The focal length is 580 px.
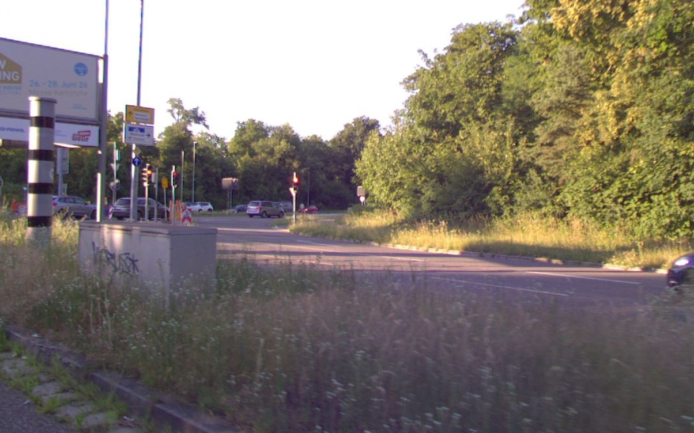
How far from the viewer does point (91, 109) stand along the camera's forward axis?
1347cm

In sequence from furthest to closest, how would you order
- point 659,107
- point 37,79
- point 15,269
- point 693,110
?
point 659,107 → point 693,110 → point 37,79 → point 15,269

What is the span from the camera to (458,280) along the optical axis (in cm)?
1167

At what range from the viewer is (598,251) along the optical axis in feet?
56.8

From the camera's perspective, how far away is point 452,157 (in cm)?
2983

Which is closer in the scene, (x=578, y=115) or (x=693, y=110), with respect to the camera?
(x=693, y=110)

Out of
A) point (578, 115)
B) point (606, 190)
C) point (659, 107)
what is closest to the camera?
point (659, 107)

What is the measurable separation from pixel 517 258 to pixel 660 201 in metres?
6.75

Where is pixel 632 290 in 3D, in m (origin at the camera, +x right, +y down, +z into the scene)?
(5.42, 1.36, 10.77)

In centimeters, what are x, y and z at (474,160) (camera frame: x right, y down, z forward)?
(669, -285, 2972)

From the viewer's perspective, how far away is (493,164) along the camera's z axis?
30.0 m

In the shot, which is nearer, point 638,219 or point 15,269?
point 15,269

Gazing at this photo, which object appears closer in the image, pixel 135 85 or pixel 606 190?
pixel 606 190

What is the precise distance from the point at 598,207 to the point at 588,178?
128 centimetres

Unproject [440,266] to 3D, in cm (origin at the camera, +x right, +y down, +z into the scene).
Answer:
(247, 126, 1501)

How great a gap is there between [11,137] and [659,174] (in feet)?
70.6

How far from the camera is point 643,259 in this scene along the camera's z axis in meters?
16.3

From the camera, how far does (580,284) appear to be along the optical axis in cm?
1144

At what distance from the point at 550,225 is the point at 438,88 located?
14.4 meters

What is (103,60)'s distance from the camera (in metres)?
13.6

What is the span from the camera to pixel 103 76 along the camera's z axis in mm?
13600

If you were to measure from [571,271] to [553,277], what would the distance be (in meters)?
2.19

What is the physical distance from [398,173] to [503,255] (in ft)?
57.2
